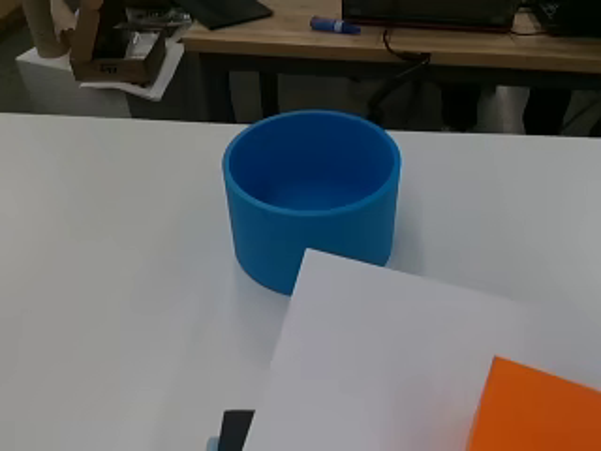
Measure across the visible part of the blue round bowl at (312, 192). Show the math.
True size ≈ 15.1 cm
Edge pixels: (230, 211), (397, 187)
Size in the image = sqrt((397 - 230)^2 + (211 - 187)^2) = 169 px
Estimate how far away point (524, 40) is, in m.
1.22
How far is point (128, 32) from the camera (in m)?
1.62
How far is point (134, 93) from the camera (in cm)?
152.9
